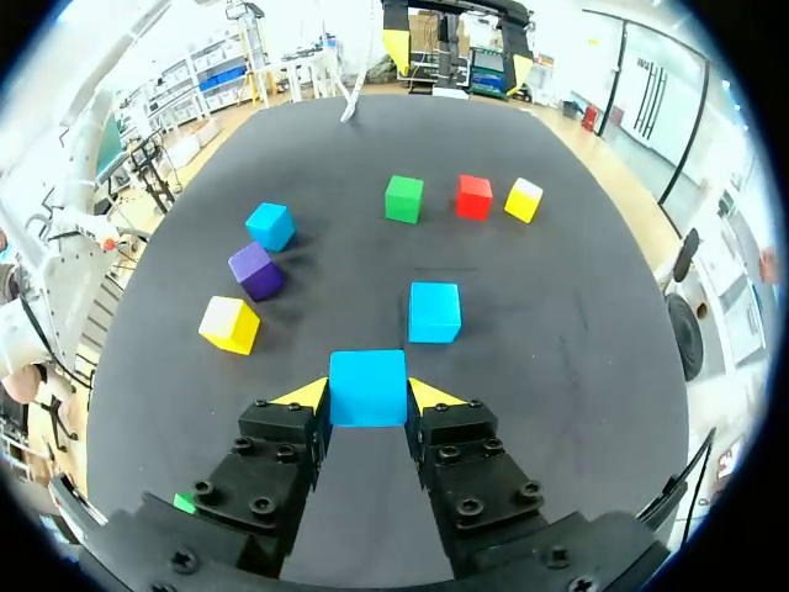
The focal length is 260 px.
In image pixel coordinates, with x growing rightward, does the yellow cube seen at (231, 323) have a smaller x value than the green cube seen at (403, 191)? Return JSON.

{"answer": "yes"}

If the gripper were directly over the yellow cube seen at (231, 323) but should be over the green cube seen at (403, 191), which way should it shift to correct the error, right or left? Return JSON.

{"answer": "right"}

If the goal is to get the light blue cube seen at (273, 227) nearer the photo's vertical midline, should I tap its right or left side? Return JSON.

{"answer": "left"}

